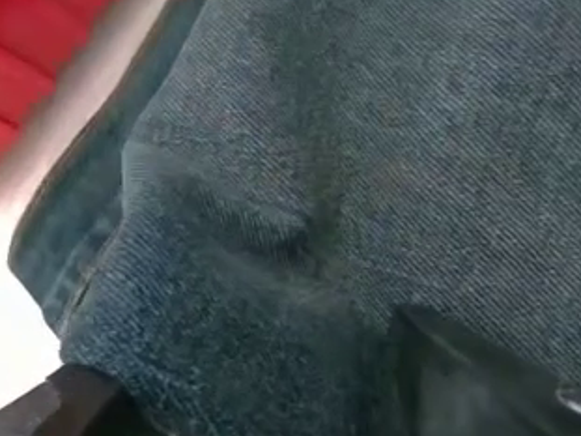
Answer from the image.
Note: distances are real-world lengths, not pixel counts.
The distance of pixel column 62, row 0 from pixel column 415, row 418 is about 271 mm.
The distance of pixel column 202, row 406 from pixel column 212, row 418 is about 2 mm.
The distance of pixel column 400, row 182 from pixel column 423, row 96 is about 22 mm.
Measured from the camera, pixel column 202, row 406 is 92 mm away.
Between pixel column 28, row 75 and pixel column 400, row 182, the one that lies farther from the camera is pixel column 28, row 75.
